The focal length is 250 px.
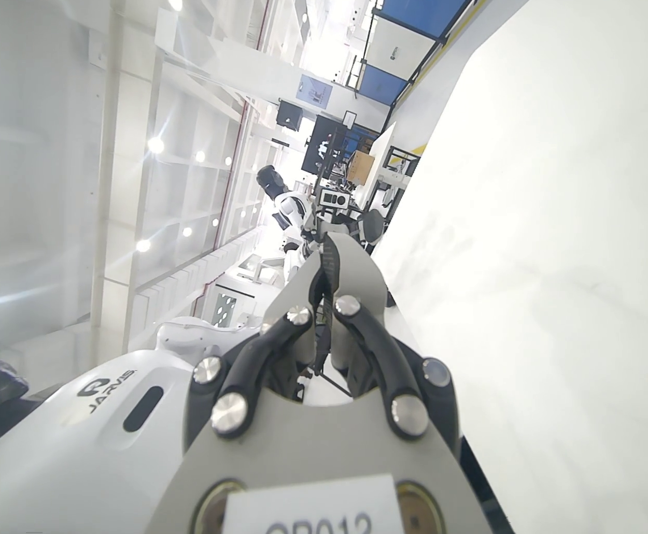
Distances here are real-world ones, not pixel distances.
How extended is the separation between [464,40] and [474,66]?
282.8 centimetres

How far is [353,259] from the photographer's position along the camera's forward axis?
0.108 meters

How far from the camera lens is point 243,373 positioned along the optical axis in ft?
0.229

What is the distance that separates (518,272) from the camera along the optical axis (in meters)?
0.235

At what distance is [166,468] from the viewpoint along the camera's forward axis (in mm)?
310

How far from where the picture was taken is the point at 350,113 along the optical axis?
3.958 meters

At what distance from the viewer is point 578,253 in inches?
7.37

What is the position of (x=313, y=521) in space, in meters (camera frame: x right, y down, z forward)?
(-0.002, 0.047, 0.046)

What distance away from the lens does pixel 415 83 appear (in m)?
3.675

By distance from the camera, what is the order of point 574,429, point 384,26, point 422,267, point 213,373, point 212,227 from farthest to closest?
point 212,227
point 384,26
point 422,267
point 574,429
point 213,373

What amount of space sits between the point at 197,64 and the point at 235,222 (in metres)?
3.198

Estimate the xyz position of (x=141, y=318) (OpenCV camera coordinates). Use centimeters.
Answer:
(-287.1, 79.3, 376.7)

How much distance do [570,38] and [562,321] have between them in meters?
0.344

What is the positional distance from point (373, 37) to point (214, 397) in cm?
480.1

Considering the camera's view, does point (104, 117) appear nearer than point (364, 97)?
Yes

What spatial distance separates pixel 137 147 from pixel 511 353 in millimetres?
3680

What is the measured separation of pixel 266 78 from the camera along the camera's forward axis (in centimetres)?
319.2

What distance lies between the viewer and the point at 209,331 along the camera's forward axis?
61.9cm

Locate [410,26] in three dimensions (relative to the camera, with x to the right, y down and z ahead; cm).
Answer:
(114.0, -312.9, 280.5)

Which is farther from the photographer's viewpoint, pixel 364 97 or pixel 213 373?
pixel 364 97

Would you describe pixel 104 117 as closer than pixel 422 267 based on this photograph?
No

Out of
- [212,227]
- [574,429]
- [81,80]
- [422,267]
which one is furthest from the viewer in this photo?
[212,227]

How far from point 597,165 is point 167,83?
4238 mm
